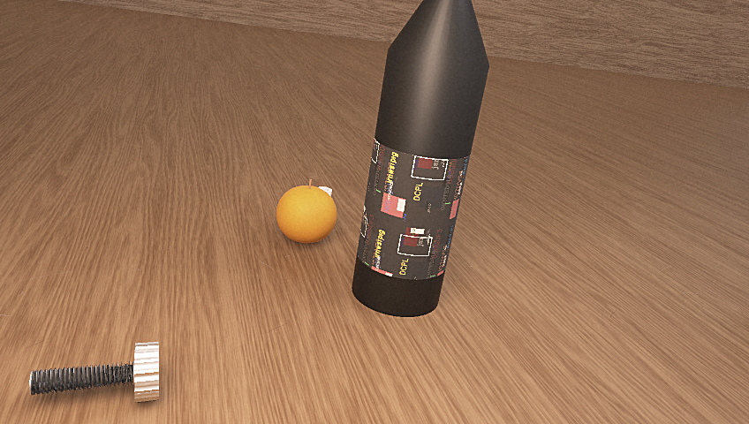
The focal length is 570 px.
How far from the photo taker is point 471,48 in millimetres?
455

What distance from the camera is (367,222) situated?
520mm

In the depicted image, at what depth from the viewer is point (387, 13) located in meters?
3.380

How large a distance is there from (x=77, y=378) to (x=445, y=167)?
31.1cm

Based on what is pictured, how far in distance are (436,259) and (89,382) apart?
0.959 feet

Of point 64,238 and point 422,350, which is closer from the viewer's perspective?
point 422,350

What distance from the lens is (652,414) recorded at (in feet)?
1.473

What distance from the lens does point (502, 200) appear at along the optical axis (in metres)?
0.899

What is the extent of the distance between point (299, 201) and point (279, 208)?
0.028 meters

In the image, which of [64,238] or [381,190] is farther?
[64,238]

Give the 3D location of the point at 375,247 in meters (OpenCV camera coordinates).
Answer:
(0.001, 0.032, 0.515)

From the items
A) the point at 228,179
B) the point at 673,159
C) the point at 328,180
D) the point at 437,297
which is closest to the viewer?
the point at 437,297

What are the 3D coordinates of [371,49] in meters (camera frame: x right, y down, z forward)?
(-0.016, -0.839, 2.925)

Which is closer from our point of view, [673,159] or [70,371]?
[70,371]

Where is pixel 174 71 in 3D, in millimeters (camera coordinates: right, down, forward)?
(-533, -373, 1512)

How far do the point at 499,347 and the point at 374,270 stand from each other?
131 mm

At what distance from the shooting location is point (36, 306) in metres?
0.461

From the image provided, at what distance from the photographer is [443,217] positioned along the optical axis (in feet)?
1.648

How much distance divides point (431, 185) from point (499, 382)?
17.1cm

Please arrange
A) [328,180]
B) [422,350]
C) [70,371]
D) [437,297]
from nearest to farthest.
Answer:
1. [70,371]
2. [422,350]
3. [437,297]
4. [328,180]

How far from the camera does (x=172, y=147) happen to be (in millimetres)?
901

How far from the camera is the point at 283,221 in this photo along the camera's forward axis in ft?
2.033

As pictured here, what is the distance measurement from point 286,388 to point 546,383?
21.2cm
